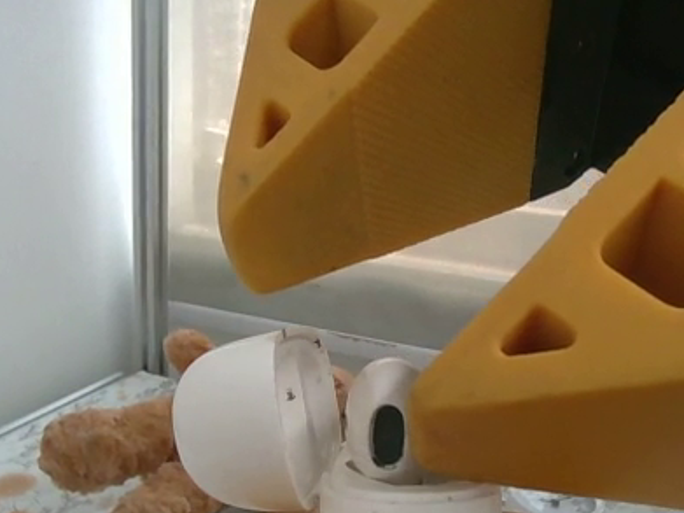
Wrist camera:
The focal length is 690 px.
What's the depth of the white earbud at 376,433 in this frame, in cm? Estimated at 7.3 centimeters.
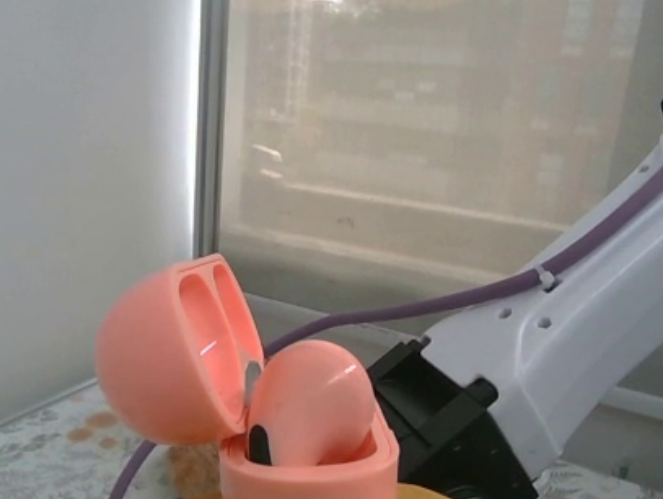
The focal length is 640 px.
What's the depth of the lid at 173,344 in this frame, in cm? Estimated at 6.9 centimeters.
